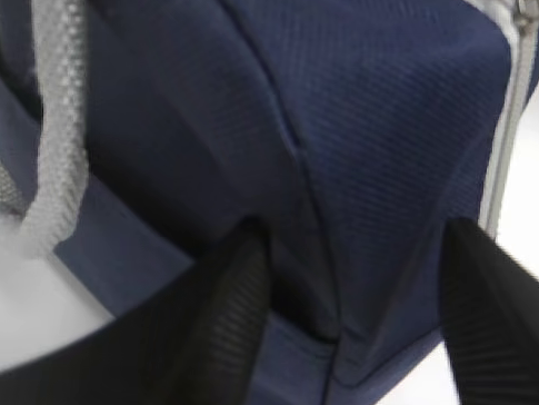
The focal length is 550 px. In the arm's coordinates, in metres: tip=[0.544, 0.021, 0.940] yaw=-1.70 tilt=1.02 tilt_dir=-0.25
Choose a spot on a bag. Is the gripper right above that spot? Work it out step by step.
Bag: pixel (330, 104)
Going straight down, the gripper lands at: (363, 291)
Error right in the picture ≈ -0.015 m
Error up in the picture ≈ 0.014 m
Picture right, in the arm's axes = (cos(yaw), sin(yaw)) = (cos(-1.70), sin(-1.70)) = (-0.129, -0.992)
Picture up, in the arm's axes = (-sin(yaw), cos(yaw)) = (0.992, -0.129)
Move = error right × picture right + error up × picture up = -0.015 × (-0.129, -0.992) + 0.014 × (0.992, -0.129) = (0.016, 0.013) m
New position = tip + move = (0.544, 0.021) + (0.016, 0.013) = (0.560, 0.034) m
Distance to move = √(0.016² + 0.013²) = 0.021 m
Lined up (within 0.02 m)? 0.021 ≥ 0.02, so no
